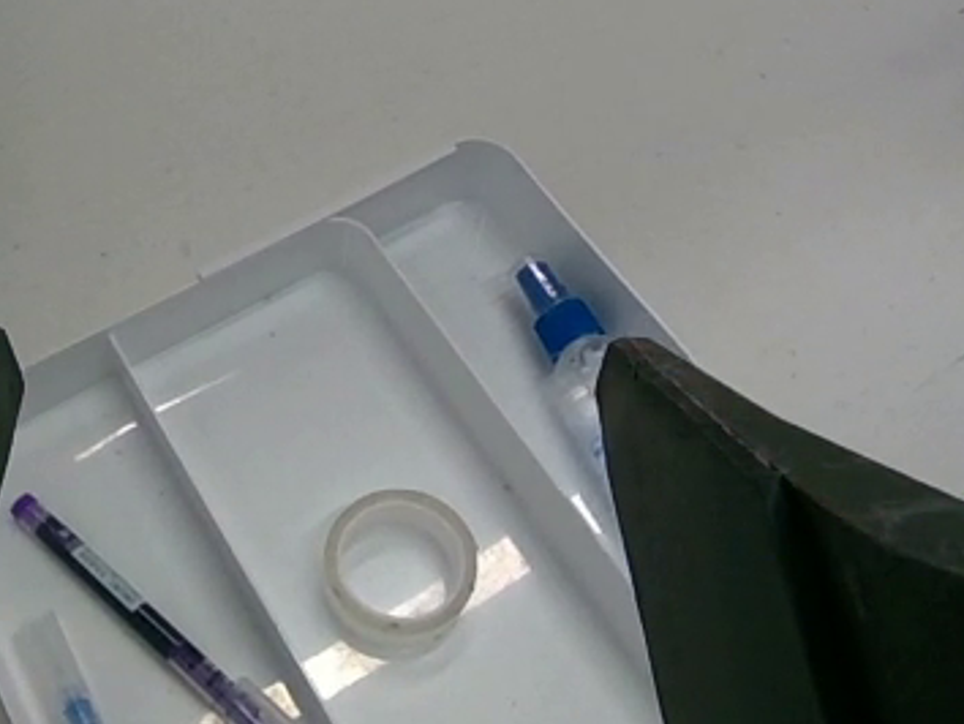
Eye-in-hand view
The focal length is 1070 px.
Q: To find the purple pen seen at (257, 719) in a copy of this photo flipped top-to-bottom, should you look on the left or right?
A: left
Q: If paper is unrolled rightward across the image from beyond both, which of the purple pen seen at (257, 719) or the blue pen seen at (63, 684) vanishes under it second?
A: the purple pen
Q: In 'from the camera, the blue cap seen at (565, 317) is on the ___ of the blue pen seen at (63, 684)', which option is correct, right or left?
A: right
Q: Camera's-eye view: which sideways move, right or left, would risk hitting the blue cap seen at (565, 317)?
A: right
